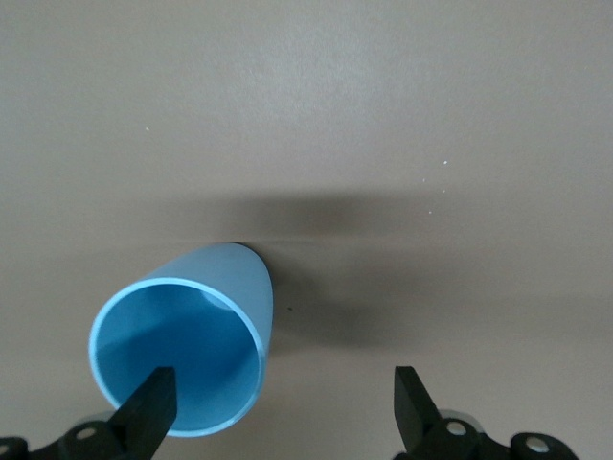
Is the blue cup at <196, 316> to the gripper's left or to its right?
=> From what I can see, left.
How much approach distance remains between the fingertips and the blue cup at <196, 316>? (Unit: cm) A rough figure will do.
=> 9 cm in the pointing direction.
